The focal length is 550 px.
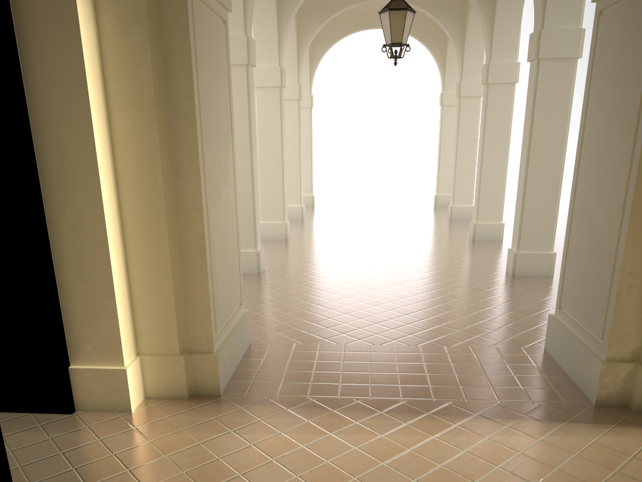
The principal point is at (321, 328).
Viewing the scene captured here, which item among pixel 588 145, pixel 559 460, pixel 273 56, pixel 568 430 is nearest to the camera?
pixel 559 460

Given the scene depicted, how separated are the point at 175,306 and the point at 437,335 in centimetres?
341

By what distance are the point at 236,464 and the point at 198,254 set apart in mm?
1918

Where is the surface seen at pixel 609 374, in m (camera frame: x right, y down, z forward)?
(2.60, 0.41, 4.95)

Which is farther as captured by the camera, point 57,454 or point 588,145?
point 588,145

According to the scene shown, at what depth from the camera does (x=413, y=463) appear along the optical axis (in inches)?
164

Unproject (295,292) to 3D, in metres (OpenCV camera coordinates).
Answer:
(-0.41, -0.59, 8.96)

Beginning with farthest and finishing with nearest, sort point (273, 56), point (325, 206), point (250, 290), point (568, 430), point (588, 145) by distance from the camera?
point (325, 206) → point (273, 56) → point (250, 290) → point (588, 145) → point (568, 430)

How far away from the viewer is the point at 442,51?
19185 millimetres

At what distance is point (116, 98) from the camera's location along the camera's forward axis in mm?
4464

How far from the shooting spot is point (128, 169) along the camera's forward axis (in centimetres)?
464

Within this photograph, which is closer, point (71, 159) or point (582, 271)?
point (71, 159)

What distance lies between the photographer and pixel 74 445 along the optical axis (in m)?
4.46

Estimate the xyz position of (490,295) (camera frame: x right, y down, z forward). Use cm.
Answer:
(269, -53, 872)

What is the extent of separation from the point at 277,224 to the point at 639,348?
10.1 metres

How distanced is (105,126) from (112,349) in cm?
187

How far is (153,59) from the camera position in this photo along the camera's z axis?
4.41 m

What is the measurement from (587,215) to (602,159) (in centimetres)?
56

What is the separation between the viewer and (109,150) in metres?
4.54

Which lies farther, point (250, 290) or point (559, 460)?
point (250, 290)

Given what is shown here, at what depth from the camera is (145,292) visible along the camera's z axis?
4.98 metres

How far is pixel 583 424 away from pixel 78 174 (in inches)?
184

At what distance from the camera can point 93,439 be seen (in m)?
4.54
